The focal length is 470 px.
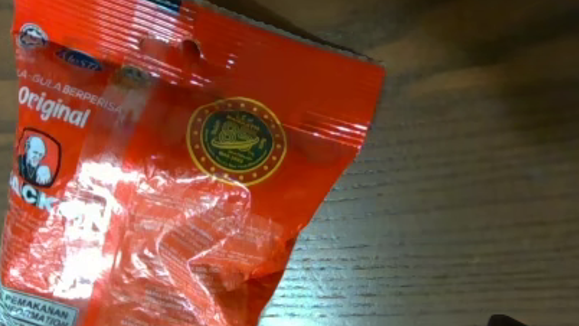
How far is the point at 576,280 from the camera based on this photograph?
15.5 cm

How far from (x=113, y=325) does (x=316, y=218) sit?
0.08 m

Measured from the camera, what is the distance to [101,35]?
0.438 ft

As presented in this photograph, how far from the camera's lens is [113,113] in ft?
0.43

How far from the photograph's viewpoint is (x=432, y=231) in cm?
15.8

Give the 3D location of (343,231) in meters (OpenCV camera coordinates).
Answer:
(0.018, 0.024, 0.162)

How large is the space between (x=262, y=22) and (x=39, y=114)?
0.240 ft

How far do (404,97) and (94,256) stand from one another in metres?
0.11

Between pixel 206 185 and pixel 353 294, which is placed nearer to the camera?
pixel 206 185

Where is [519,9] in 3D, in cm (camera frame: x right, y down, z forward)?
(6.3, -4.2, 14.0)

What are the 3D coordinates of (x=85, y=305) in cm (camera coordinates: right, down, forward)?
(-6.7, 4.6, 14.3)

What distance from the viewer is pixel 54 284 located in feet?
0.47

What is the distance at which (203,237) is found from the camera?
5.43 inches

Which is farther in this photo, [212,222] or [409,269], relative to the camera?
[409,269]

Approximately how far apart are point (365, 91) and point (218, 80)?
43mm

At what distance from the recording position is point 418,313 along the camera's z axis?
165mm

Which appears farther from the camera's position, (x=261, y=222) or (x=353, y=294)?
(x=353, y=294)

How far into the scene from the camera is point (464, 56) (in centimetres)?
14.5

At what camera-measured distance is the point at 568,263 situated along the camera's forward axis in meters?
0.15
